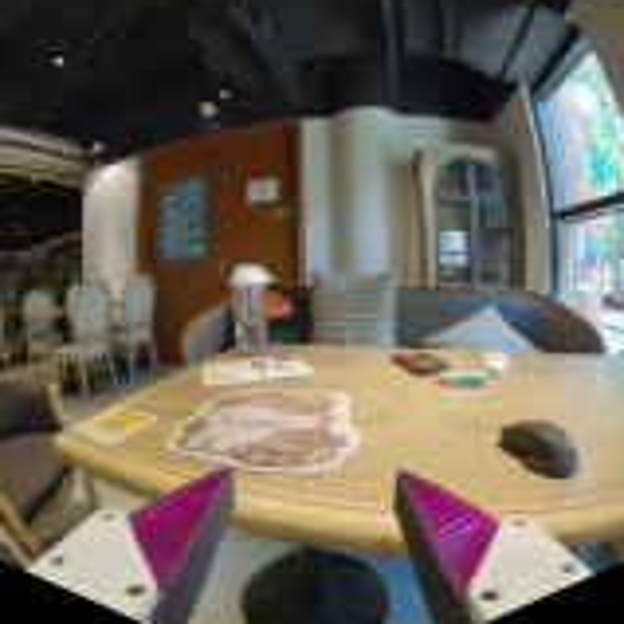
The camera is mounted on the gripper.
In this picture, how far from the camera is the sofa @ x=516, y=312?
158.6 centimeters.
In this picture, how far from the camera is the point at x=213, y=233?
343.6 centimeters.
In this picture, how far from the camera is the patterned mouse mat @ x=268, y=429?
42.7 centimeters.
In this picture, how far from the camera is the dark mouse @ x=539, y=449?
28.4 centimeters.
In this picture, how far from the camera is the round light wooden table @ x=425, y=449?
36.2 centimeters.
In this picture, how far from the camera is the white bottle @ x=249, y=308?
80.3 centimeters.
